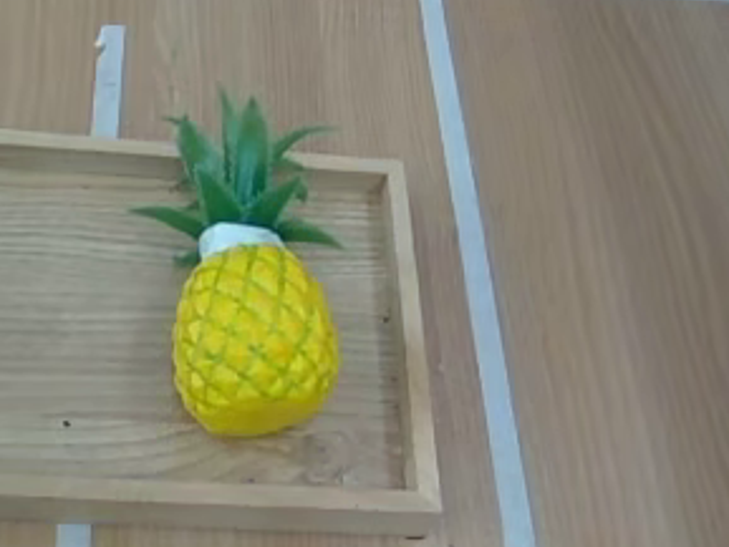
From the viewpoint of this photo, the yellow pineapple located at 253,333 is 318 mm away.
Depth-wise, of the spot at 8,422 and the spot at 495,213, the nearer is the spot at 8,422.
The z-distance from the camera to the spot at 377,293 is 407 mm.
From the camera's viewpoint, the closer of the spot at 157,250 and the spot at 470,142 is the spot at 157,250.
As the crow flies, the yellow pineapple located at 253,333 to the spot at 311,21 is 234 mm.
The spot at 495,213 lies at a distance from the spot at 8,422 of about 234 mm.
The distance separating the spot at 470,142 and the spot at 455,308 is roughly 95 mm.
From the viewpoint of this photo, the spot at 311,21 is 501 mm away.
